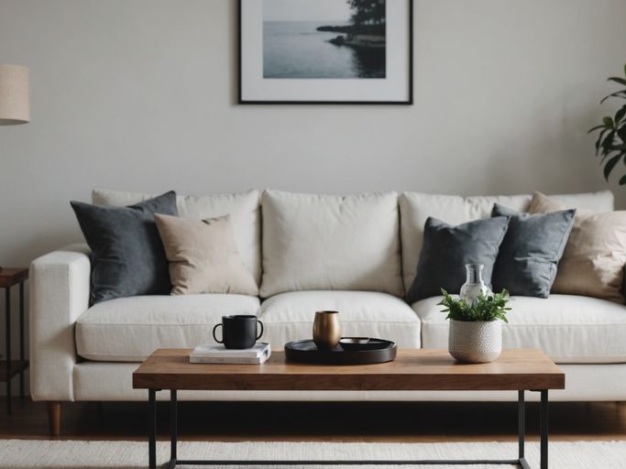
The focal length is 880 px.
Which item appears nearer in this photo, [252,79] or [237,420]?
[237,420]

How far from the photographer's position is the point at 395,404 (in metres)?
3.85

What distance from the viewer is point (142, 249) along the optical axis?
3648 millimetres

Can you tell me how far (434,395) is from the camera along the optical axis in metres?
3.32

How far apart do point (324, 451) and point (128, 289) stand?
107 cm

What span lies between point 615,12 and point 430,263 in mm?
1703

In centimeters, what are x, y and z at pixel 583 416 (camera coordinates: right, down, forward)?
(113, 76, 369)

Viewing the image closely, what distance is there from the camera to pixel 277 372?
2420mm

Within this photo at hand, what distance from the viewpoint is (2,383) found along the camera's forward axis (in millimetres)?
4234

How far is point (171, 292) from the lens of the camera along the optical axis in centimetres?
363

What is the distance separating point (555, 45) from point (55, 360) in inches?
109

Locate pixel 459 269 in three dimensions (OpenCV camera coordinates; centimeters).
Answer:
(59, 14, 357)

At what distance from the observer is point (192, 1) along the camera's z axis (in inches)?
170

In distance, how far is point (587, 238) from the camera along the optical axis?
12.0 ft

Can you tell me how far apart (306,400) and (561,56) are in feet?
7.18

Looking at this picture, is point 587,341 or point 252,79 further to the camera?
point 252,79

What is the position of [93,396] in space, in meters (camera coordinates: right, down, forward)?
(-0.82, 0.60, 3.29)

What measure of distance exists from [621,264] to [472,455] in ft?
3.62

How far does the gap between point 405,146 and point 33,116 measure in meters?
1.83

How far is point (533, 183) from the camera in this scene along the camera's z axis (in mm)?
4368

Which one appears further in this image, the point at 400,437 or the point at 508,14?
the point at 508,14
